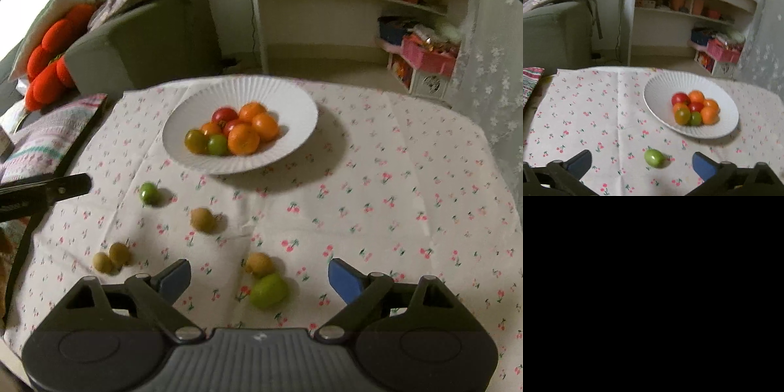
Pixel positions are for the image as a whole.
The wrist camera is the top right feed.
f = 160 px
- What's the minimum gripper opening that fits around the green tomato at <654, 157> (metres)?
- 0.034 metres.
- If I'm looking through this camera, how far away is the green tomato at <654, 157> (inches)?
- 9.5 inches.
